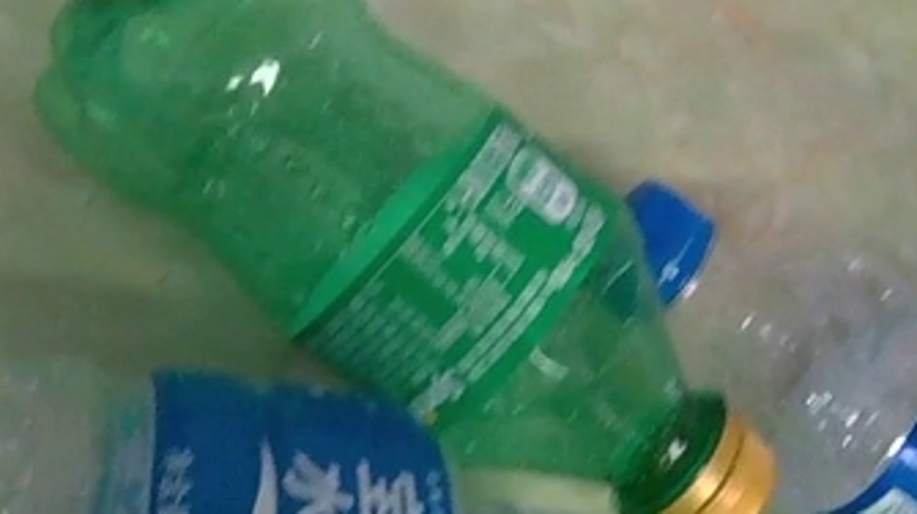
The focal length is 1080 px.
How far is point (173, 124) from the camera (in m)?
0.186
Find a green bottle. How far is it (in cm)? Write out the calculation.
Pixel: (234, 91)
Edges: (329, 362), (522, 127)
Apparent size = √((522 − 329)² + (362 − 127)²) = 304 px
True size ≈ 5.5 cm
Depth = focal length × true size / apparent size = 1080 × 5.5 / 304 = 19.5 cm
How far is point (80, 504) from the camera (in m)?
0.143
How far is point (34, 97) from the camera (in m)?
0.221
